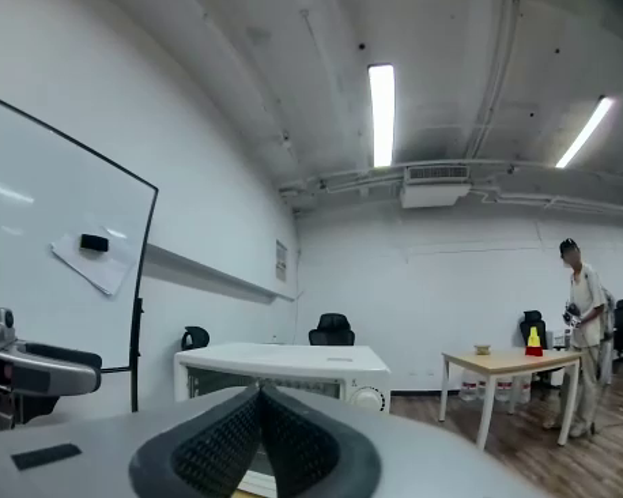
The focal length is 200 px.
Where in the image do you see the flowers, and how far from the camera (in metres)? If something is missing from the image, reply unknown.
unknown
